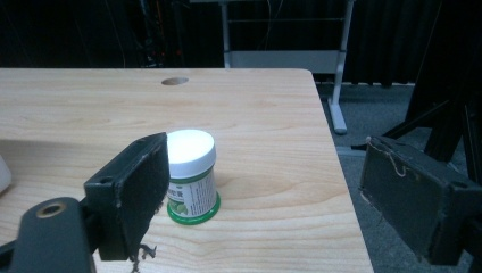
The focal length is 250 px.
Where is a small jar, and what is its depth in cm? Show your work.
Pixel: (194, 200)
Endpoints: (193, 130), (193, 224)
Span in the image = 224 - 130 = 94 px
Physical span ≈ 6.5 cm
Distance from the camera = focal length * physical span / span in the image = 250 * 6.5 / 94 = 17.3 cm
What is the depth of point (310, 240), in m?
0.157
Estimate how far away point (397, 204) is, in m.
0.075
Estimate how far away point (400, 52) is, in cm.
179.2
